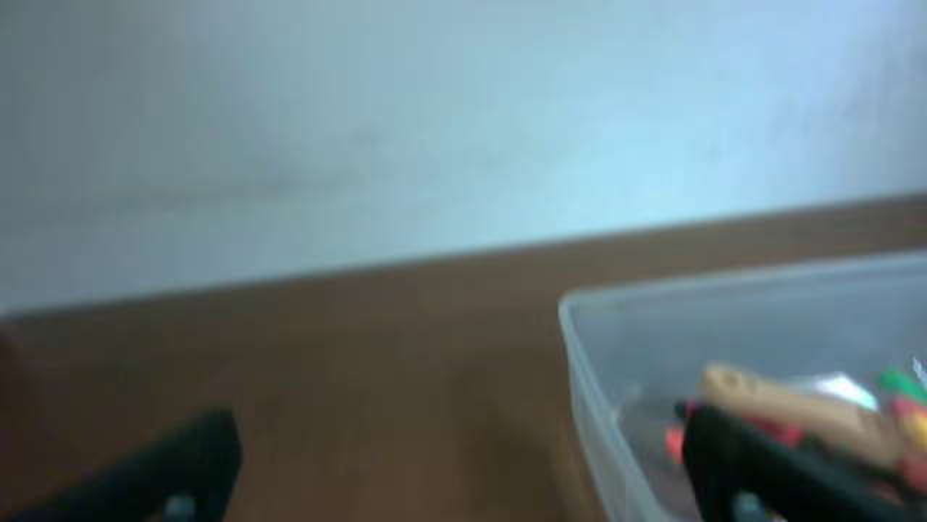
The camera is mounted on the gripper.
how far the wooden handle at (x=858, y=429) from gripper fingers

12.4in

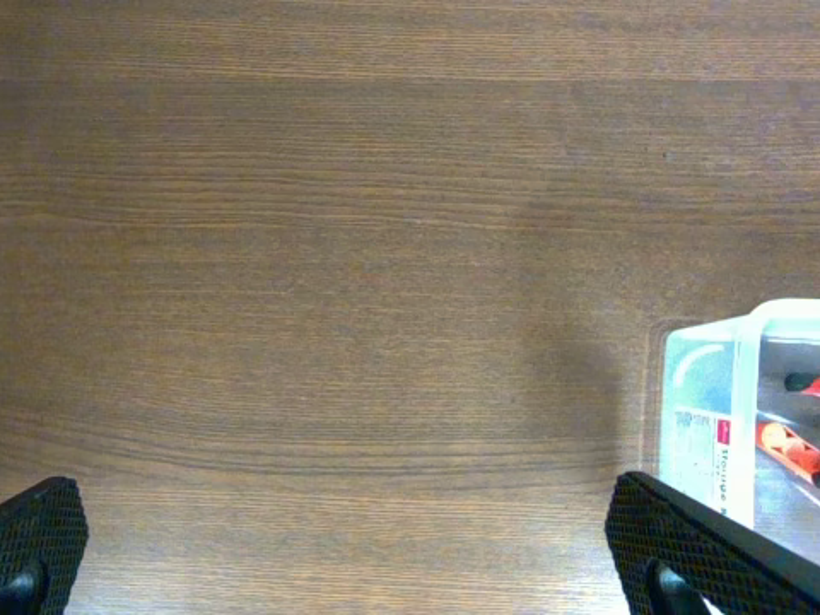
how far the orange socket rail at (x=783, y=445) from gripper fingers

13.9in

